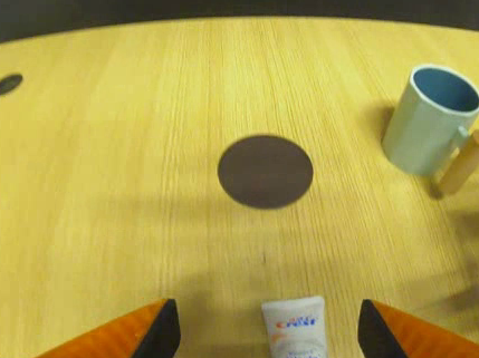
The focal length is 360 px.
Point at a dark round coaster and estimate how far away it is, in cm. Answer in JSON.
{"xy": [266, 167], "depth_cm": 33.7}
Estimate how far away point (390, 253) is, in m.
0.279
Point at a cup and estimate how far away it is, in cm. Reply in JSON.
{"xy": [430, 117], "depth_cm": 28.6}
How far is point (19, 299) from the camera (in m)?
0.219
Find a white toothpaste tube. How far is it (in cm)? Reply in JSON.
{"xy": [291, 316], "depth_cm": 22.2}
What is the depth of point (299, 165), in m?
0.341
